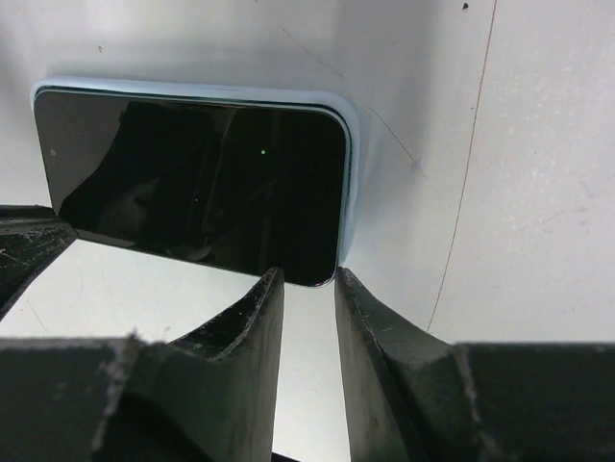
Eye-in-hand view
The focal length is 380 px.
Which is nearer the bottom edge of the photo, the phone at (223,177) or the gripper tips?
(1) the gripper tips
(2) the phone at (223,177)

1

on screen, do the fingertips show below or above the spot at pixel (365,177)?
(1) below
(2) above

1

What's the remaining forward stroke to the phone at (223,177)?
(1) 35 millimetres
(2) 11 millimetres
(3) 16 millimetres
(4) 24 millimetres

1

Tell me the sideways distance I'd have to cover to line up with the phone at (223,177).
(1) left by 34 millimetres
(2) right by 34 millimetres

1

